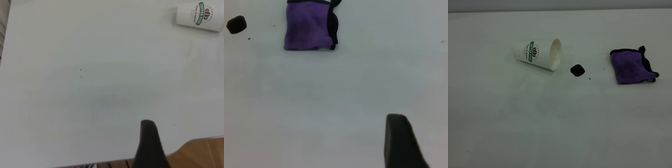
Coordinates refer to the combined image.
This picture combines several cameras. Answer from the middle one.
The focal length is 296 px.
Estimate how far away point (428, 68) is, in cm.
54.1
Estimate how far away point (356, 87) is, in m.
0.523
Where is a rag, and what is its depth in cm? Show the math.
Location: (311, 25)
Opposite edges: (287, 20), (338, 23)
Size in pixels = √((338 − 287)² + (23 − 20)²) = 51 px
Physical size ≈ 10.4 cm
Distance = focal length × physical size / size in pixels = 296 × 10.4 / 51 = 60.4 cm
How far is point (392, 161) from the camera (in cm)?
8.9
